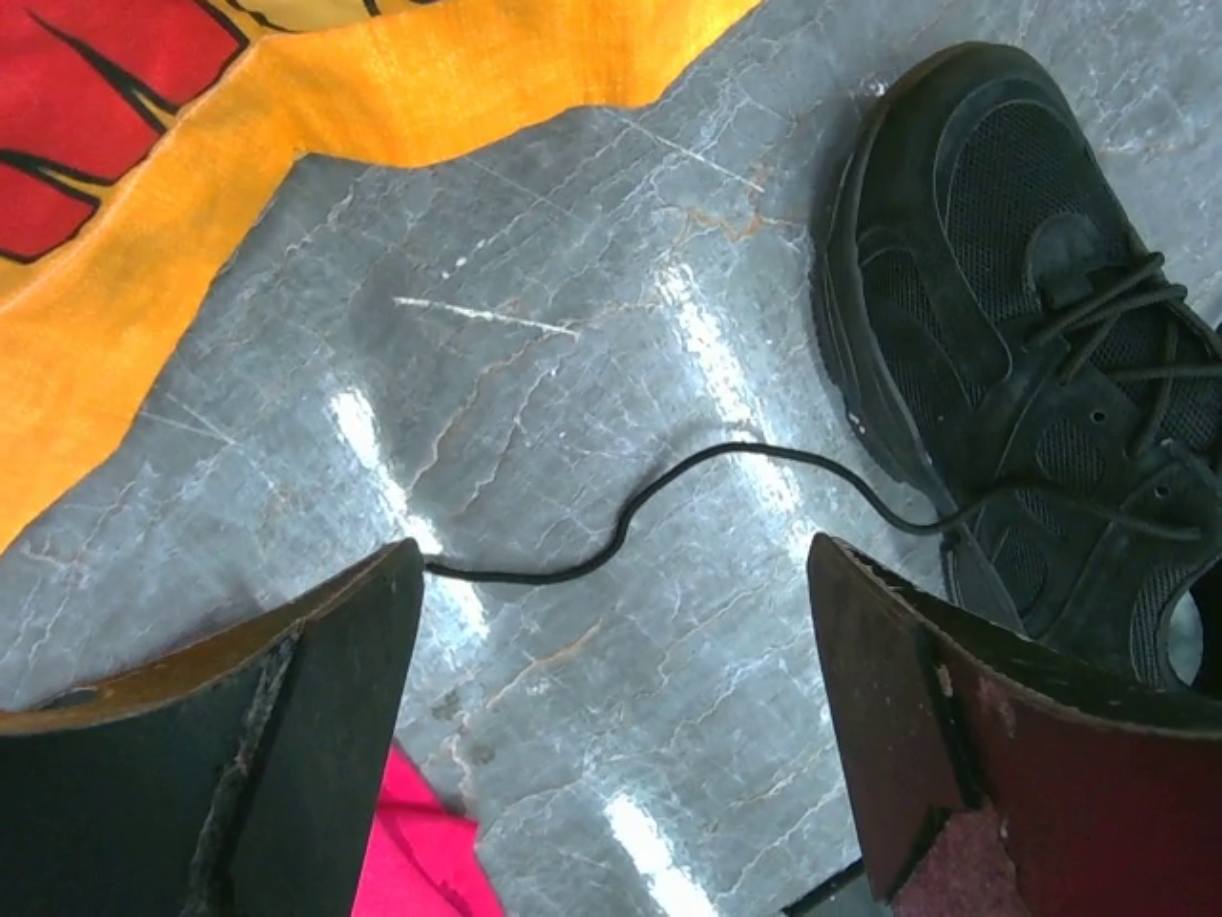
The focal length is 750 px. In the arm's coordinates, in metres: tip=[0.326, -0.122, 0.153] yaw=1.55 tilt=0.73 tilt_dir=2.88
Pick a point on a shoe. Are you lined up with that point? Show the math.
Shoe: pixel (1016, 352)
Going straight down, the gripper lands at: (543, 446)
Gap right in the picture: about 0.150 m
Gap up in the picture: about 0.035 m
Picture right, in the arm's axes = (cos(yaw), sin(yaw)) = (cos(1.55), sin(1.55)) = (0.021, 1.000)
Picture up, in the arm's axes = (-sin(yaw), cos(yaw)) = (-1.000, 0.021)
Move = gap right * picture right + gap up * picture up = 0.150 * (0.021, 1.000) + 0.035 * (-1.000, 0.021) = (-0.032, 0.151) m
New position = tip + move = (0.326, -0.122) + (-0.032, 0.151) = (0.294, 0.029) m
Distance to move = sqrt((-0.032)^2 + 0.151^2) = 0.154 m
Lined up (within 0.02 m)? 0.154 >= 0.02, so no
